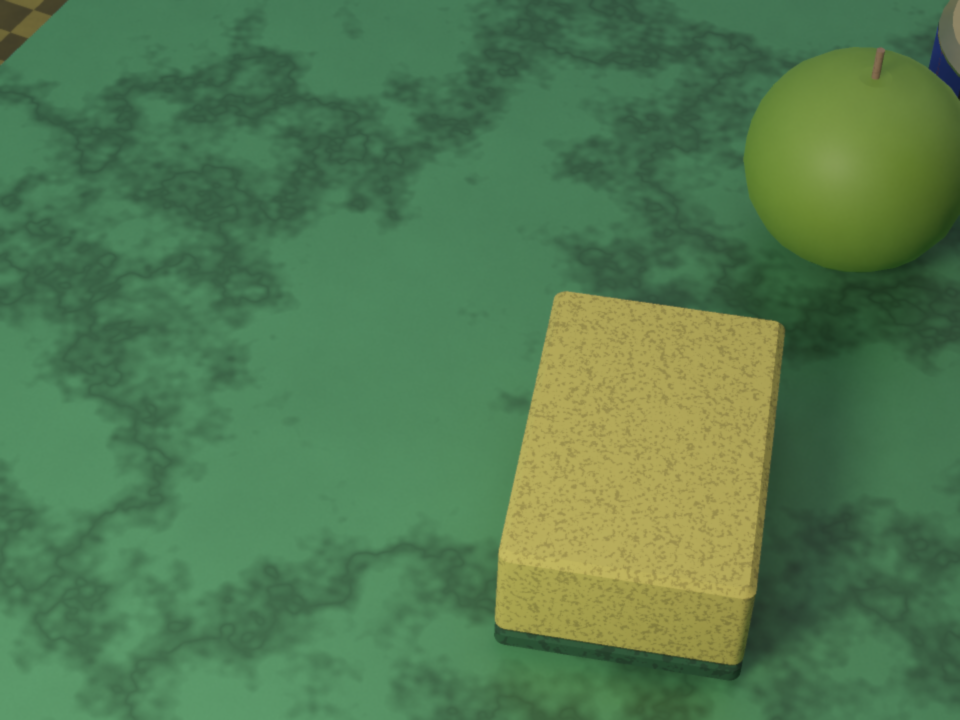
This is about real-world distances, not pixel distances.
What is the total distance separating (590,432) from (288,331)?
0.121 meters

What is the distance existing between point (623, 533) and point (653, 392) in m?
0.052

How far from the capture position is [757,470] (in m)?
0.582

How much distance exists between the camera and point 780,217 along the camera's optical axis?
26.25 inches

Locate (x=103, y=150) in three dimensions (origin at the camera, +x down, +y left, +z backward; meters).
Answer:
(-0.070, 0.125, -0.724)

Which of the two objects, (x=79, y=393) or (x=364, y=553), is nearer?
(x=364, y=553)

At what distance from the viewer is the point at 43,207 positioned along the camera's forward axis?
0.704 m

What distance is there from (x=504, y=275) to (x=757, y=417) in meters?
0.122

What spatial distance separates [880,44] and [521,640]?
0.301 metres

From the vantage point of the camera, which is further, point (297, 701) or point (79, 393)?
point (79, 393)

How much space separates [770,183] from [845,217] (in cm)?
2.6

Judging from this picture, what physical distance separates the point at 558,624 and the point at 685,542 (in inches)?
1.61

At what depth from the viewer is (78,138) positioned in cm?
72.8

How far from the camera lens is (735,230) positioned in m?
0.706

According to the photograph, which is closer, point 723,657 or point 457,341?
point 723,657

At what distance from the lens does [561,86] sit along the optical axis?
755 millimetres

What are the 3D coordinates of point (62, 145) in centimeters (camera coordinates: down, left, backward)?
(-7.1, 13.9, -72.5)

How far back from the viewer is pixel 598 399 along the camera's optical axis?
0.599 m

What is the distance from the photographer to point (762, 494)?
1.894 ft

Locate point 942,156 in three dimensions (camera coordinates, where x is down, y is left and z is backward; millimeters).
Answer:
(-61, -138, -652)

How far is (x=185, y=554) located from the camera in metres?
0.605
